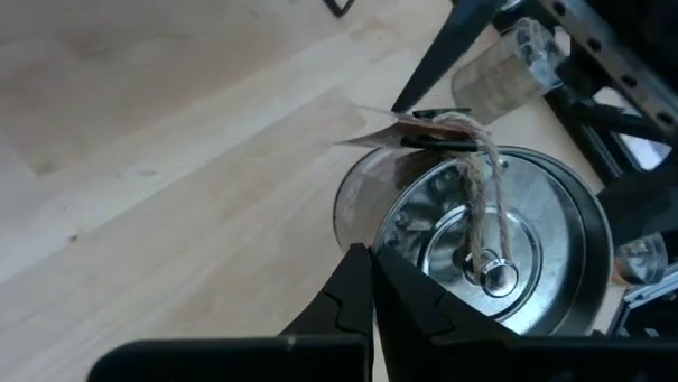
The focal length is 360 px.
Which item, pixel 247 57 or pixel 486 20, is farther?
pixel 247 57

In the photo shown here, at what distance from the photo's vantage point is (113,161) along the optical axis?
0.839 feet

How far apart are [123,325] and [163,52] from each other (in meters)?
0.209

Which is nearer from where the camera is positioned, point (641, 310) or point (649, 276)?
point (649, 276)

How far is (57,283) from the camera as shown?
0.224 metres

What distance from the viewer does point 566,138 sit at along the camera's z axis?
1.684 feet

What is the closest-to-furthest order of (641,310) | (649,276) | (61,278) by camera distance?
(61,278) → (649,276) → (641,310)

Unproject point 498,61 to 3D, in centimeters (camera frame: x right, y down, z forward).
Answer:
(16.5, -13.4, 37.6)

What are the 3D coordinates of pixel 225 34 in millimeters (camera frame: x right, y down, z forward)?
(-101, -140, 321)

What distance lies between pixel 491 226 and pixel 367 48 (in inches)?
12.64

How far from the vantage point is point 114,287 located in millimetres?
236

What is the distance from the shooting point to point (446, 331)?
0.060m

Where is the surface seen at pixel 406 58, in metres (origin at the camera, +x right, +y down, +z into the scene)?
(0.076, -0.150, 0.412)

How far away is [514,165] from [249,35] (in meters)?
0.290

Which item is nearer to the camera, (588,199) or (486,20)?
(588,199)

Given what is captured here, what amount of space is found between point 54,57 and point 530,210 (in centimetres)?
31.7

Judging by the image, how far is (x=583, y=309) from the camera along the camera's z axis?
0.377ft

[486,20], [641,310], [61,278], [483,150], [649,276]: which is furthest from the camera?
[641,310]

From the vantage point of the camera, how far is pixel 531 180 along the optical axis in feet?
0.375

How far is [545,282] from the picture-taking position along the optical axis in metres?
0.119

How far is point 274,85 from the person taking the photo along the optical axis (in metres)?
0.329

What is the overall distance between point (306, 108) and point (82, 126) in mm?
176

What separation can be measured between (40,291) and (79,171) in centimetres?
8.0
